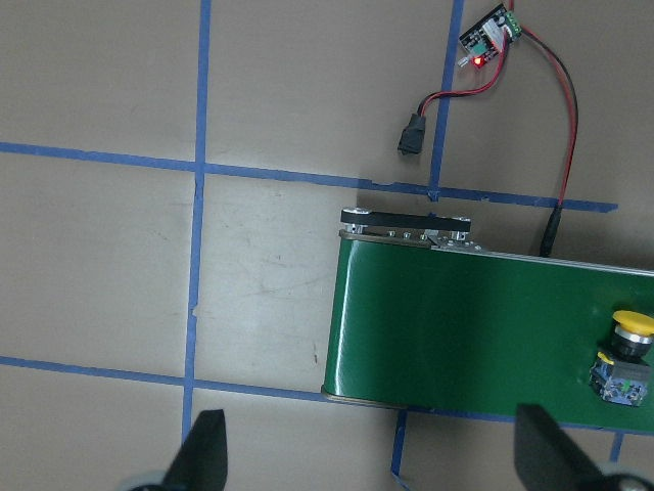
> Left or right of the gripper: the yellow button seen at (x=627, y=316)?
right
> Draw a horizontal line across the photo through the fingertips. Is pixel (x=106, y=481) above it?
no
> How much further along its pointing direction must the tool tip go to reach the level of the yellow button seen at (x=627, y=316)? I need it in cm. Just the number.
25.7
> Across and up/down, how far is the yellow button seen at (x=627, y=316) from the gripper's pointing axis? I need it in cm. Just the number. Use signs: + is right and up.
[24.9, -3.3]
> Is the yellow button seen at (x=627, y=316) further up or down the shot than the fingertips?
up
